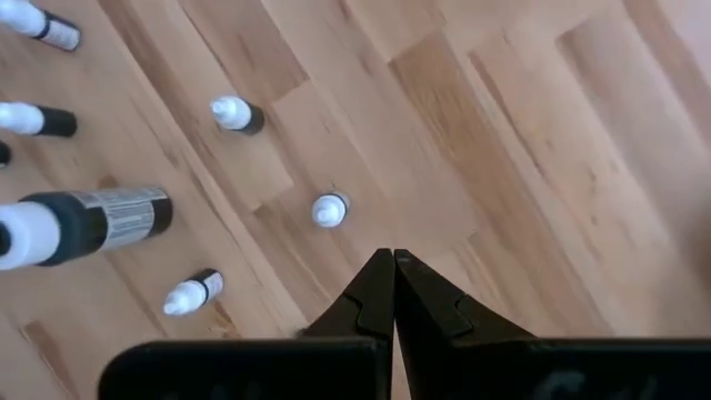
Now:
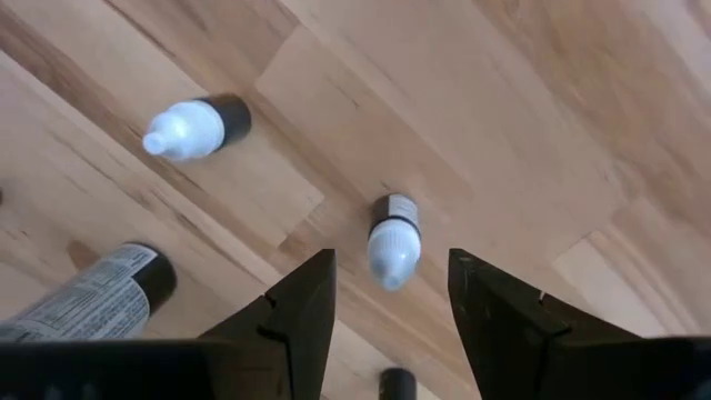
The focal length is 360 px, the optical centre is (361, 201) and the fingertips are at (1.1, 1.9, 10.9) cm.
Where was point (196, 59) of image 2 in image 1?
[241, 80]
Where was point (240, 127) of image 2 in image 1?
[257, 124]
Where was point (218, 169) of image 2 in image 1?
[231, 149]
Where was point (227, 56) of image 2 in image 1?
[261, 84]
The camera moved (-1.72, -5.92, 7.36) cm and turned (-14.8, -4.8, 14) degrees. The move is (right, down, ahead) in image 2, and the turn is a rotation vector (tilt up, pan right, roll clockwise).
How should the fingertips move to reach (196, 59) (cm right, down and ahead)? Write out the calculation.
Same point in image 1: (241, 80)
Lens distortion: small
Corrected for the turn = (241, 80) rotated by (14.8, 4.8, -14) degrees = (222, 5)
Parallax in y = 5 - 59 = -54 px
Pixels from centre = 5 - 201 = -196 px
Depth = (focal length * move down - pixels from centre * move ahead) / parallax = (360 * (-5.92) - (-196) * 7.36) / (-54) = (-2131.2 - (-1442.56)) / (-54) = -688.64 / (-54) = 12.8 cm
Right of the camera = (x - centre x) * depth / focal length = (196 - 361) * 12.8 / 360 = -5.9 cm
Down from the camera = (y - centre y) * depth / focal length = (59 - 201) * 12.8 / 360 = -5.0 cm
Offset = (right, down, depth) - fingertips = (-5.9, -5.0, 12.8) - (1.1, 1.9, 10.9) = (-7.0, -6.9, 1.9) cm
Would closing now pinch that exact spot? no
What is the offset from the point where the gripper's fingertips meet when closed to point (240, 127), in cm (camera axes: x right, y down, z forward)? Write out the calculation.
Same point in image 1: (257, 124)
Lens distortion: small
Corrected for the turn = (257, 124) rotated by (14.8, 4.8, -14) degrees = (253, 50)
Parallax in y = 50 - 127 = -77 px
Pixels from centre = 50 - 201 = -151 px
Depth = (focal length * move down - pixels from centre * move ahead) / parallax = (360 * (-5.92) - (-151) * 7.36) / (-77) = (-2131.2 - (-1111.36)) / (-77) = -1019.84 / (-77) = 13.2 cm
Right of the camera = (x - centre x) * depth / focal length = (240 - 361) * 13.2 / 360 = -4.4 cm
Down from the camera = (y - centre y) * depth / focal length = (127 - 201) * 13.2 / 360 = -2.7 cm
Offset = (right, down, depth) - fingertips = (-4.4, -2.7, 13.2) - (1.1, 1.9, 10.9) = (-5.5, -4.6, 2.3) cm
Would closing now pinch that exact spot? no
